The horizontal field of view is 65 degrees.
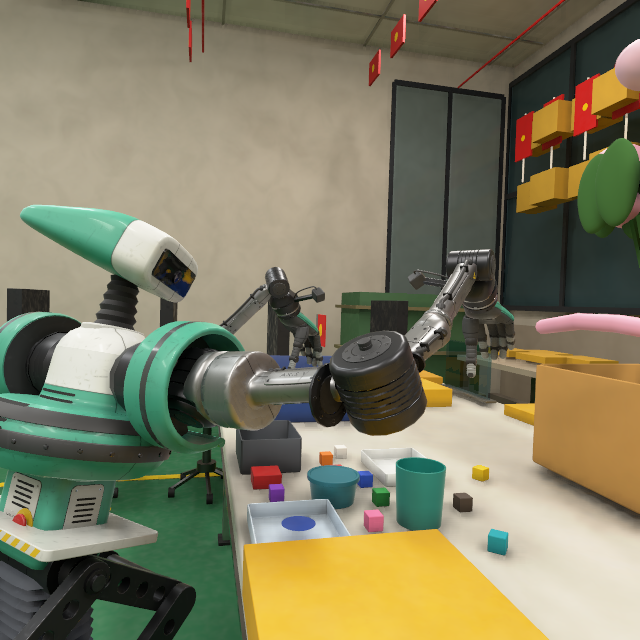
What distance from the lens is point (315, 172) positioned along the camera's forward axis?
223.57 inches

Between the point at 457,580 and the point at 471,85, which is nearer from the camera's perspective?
the point at 457,580

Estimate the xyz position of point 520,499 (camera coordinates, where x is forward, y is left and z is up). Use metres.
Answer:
(1.029, -0.414, -0.370)

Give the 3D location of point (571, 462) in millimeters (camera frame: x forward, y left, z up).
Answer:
(1087, -548, -311)

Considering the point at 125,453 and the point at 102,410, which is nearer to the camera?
the point at 125,453

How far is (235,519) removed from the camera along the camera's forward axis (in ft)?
2.973

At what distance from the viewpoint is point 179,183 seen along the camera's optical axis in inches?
210.57

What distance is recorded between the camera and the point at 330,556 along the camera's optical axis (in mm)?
637

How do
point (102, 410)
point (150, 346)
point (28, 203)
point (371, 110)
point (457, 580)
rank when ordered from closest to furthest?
point (457, 580)
point (150, 346)
point (102, 410)
point (28, 203)
point (371, 110)

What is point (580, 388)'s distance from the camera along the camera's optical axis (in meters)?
1.066

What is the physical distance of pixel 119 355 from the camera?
778 millimetres

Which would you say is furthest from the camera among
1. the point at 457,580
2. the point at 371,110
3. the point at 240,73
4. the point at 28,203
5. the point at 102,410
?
the point at 371,110

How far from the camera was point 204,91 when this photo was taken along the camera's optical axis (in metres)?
5.369

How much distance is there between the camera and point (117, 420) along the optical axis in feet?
2.342

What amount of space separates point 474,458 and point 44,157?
5311 millimetres

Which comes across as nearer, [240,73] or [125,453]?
[125,453]

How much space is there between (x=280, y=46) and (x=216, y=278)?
2672mm

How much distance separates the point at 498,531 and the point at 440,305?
423 millimetres

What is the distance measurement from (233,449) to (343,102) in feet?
17.266

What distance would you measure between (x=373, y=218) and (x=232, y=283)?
1.813 m

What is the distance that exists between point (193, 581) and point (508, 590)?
1778 mm

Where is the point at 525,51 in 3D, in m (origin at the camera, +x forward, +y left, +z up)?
(5.792, -2.387, 3.119)

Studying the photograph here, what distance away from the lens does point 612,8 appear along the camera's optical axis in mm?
4696
